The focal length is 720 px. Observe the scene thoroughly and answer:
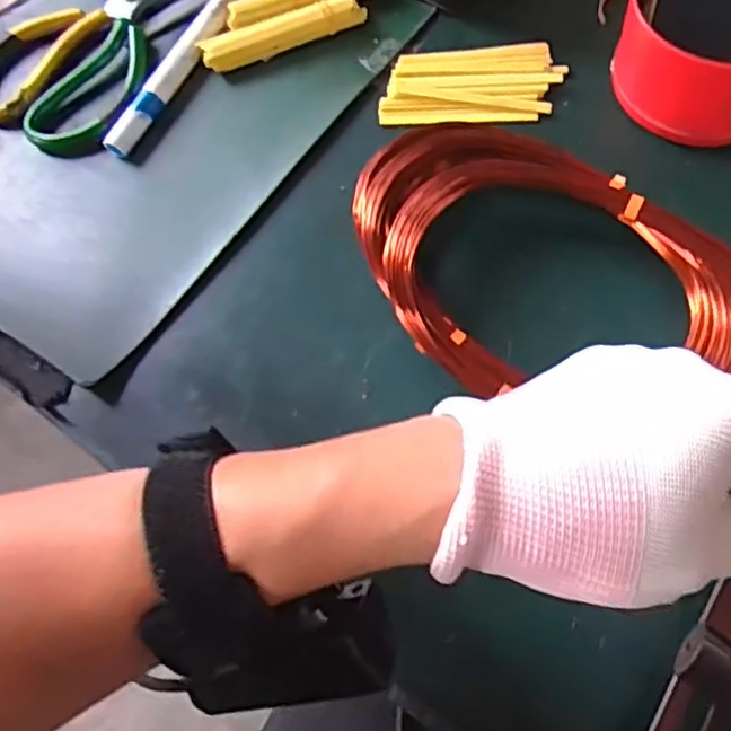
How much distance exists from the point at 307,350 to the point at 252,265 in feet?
0.204

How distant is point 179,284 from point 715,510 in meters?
0.298

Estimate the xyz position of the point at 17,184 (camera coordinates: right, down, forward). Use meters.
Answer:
(-0.207, -0.110, 0.447)

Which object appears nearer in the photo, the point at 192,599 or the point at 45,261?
the point at 192,599

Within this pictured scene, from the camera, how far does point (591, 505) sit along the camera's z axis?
20.9 centimetres

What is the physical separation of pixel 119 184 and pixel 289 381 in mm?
174

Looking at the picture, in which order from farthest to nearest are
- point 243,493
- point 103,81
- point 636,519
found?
point 103,81
point 243,493
point 636,519

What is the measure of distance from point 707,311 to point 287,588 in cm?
24.1

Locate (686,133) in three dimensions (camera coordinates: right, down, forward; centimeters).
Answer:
(18.3, -13.2, 37.8)

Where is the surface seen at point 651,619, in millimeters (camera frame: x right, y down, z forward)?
(127, 111, 319)

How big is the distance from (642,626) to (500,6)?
0.382 meters

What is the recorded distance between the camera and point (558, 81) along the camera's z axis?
0.419 metres

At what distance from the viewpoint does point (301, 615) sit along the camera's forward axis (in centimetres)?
25.5

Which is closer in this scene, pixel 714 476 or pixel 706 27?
pixel 714 476

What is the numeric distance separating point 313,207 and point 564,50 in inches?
7.67

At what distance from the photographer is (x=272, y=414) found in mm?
375

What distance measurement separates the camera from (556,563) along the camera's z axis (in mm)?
216

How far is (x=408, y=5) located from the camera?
1.502 ft

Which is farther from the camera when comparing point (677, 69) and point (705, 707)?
point (677, 69)

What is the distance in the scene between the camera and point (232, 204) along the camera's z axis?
16.54 inches

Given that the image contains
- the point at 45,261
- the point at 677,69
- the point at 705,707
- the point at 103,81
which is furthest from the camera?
the point at 103,81

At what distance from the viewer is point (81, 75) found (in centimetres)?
46.6

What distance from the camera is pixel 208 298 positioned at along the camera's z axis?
1.325 ft
